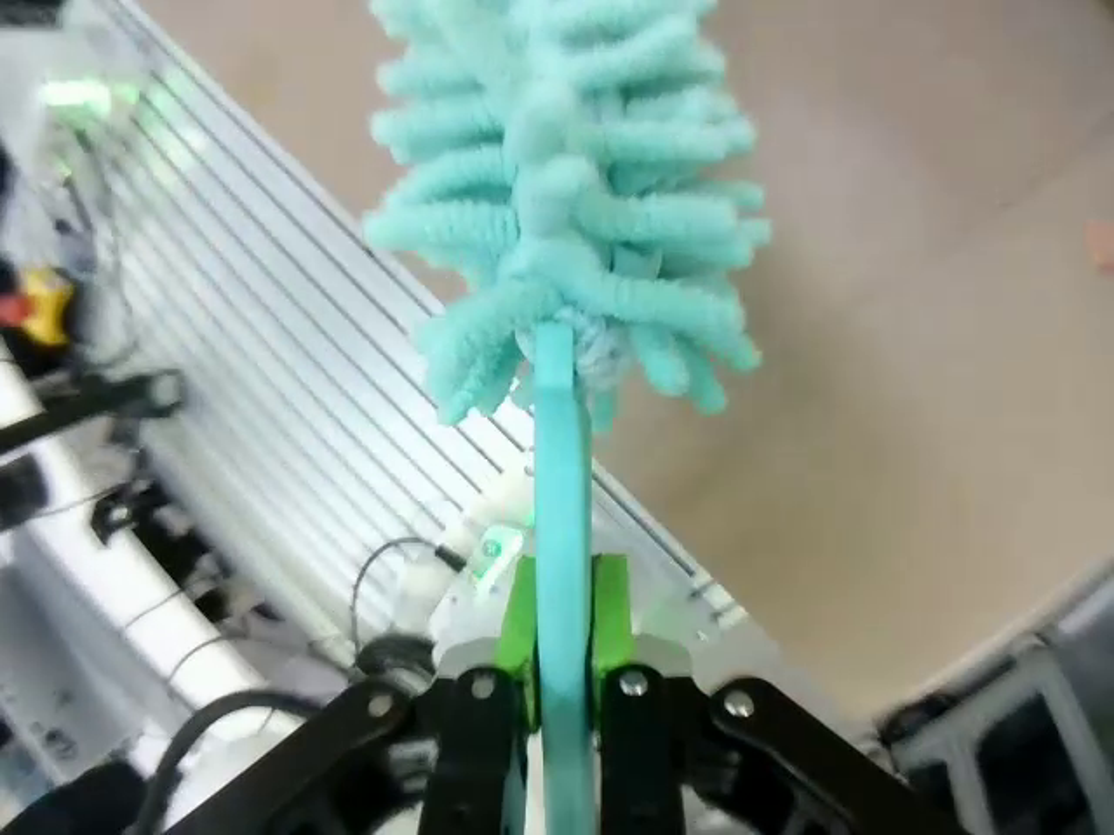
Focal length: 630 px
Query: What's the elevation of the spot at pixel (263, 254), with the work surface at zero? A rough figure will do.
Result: Its height is 0 inches.
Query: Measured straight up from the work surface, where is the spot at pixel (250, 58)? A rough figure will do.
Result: Its height is 6 inches.
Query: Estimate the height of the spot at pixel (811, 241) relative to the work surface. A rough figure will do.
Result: It's 6 inches up.
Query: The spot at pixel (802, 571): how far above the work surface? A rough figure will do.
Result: It's 6 inches up.
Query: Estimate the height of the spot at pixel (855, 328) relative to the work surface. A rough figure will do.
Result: Its height is 6 inches.
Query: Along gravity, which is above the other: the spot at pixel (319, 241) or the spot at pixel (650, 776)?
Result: It's the spot at pixel (650, 776).
